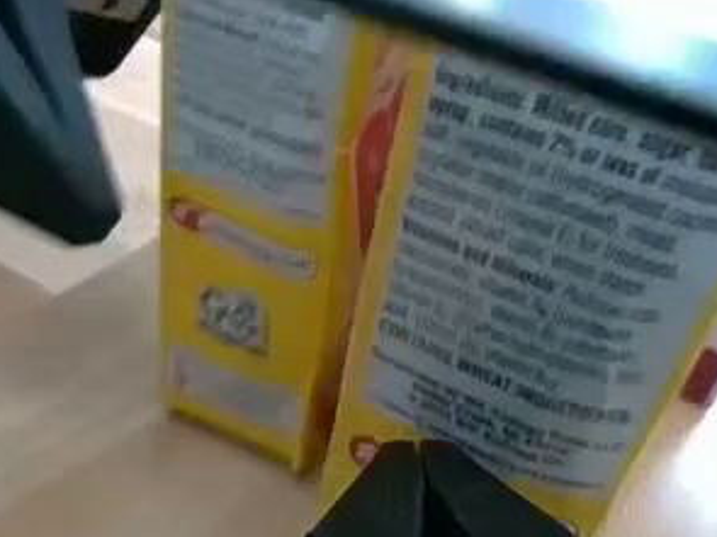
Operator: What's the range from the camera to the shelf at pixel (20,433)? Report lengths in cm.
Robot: 17.9cm
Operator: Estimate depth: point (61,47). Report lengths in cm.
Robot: 17.0cm
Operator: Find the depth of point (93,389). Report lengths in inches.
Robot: 7.6in
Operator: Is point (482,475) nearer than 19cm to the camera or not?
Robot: yes
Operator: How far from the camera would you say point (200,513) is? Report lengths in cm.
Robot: 17.0cm
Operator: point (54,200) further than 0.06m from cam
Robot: yes
